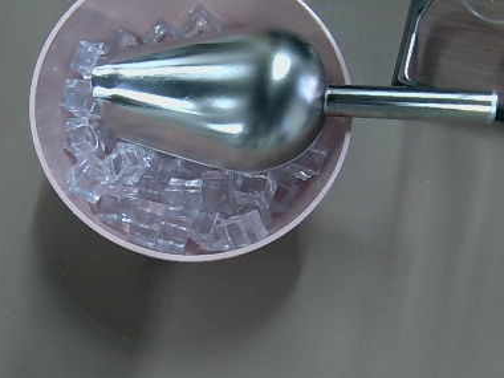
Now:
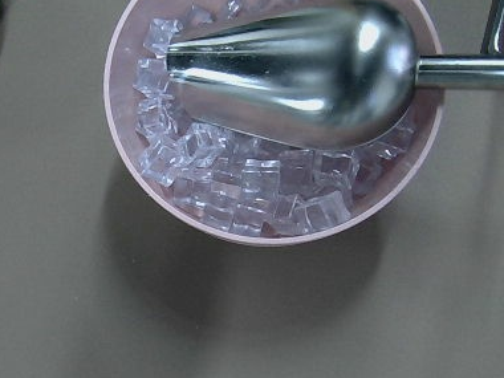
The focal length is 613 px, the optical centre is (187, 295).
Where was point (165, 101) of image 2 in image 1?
[92, 120]
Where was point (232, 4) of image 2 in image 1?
[158, 28]
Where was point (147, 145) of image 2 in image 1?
[75, 162]
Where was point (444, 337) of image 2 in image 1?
[359, 347]
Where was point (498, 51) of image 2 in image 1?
[408, 79]
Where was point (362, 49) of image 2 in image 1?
[275, 78]
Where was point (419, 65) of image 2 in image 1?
[328, 94]
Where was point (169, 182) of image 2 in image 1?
[95, 199]
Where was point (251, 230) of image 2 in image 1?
[176, 245]
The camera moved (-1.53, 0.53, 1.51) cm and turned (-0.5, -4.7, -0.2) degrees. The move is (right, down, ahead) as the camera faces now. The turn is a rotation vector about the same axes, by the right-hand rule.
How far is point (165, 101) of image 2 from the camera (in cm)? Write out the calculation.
In image 1: (92, 120)
Lens distortion: small
With the camera's turn undone = (92, 120) rotated by (0.5, 4.7, 0.2) degrees = (143, 116)
Parallax in x = 143 − 165 = -22 px
Pixels from centre = 143 − 187 = -44 px
Depth = (focal length × move right − pixels from centre × move ahead) / parallax = (613 × (-1.53) − (-44) × 1.51) / (-22) = (-937.89 − (-66.44)) / (-22) = -871.45 / (-22) = 39.6 cm
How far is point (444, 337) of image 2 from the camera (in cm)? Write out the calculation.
In image 1: (359, 347)
Lens distortion: small
With the camera's turn undone = (359, 347) rotated by (0.5, 4.7, 0.2) degrees = (414, 344)
Parallax in x = 414 − 444 = -30 px
Pixels from centre = 414 − 187 = 227 px
Depth = (focal length × move right − pixels from centre × move ahead) / parallax = (613 × (-1.53) − 227 × 1.51) / (-30) = (-937.89 − 342.77) / (-30) = -1280.66 / (-30) = 42.7 cm
